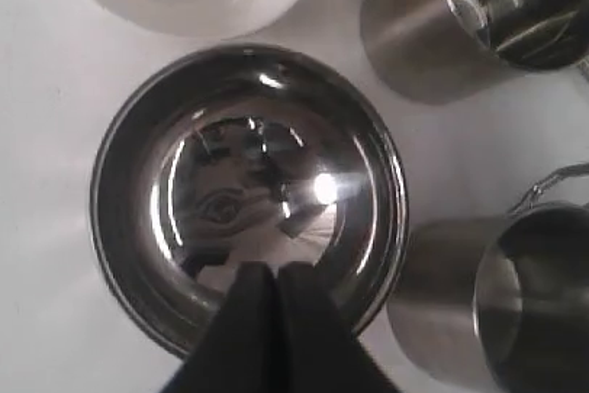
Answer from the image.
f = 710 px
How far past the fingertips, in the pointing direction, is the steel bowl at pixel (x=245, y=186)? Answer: 5.6 inches.
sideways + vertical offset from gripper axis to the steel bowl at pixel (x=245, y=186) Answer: 0.4 inches to the left, then 1.8 inches down.
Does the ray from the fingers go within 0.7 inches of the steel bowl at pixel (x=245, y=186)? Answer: No.
